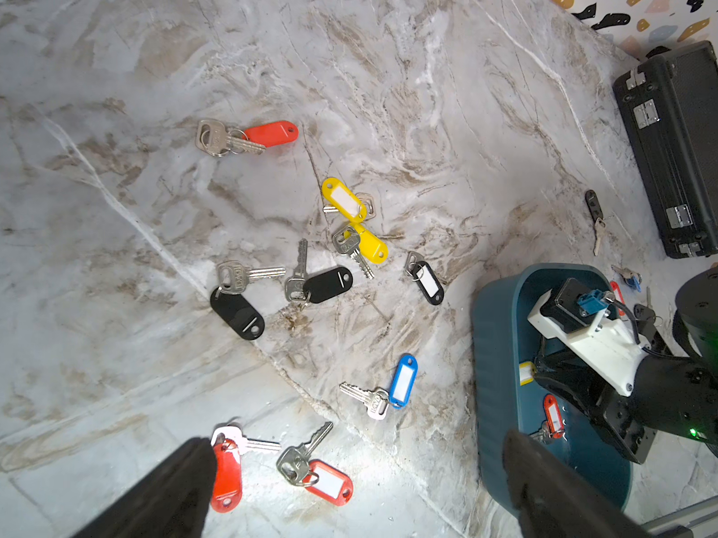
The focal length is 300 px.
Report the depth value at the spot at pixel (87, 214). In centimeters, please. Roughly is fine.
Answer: Estimated at 21 centimeters.
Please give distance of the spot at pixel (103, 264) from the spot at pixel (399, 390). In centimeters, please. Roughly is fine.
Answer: I'd say 25 centimeters.
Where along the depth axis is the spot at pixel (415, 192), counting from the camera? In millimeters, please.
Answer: Somewhere near 322 millimeters.
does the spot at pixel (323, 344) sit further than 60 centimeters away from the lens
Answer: No.
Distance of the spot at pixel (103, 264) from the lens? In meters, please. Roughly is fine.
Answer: 0.21 meters, roughly.
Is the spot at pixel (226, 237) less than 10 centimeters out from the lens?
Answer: No.
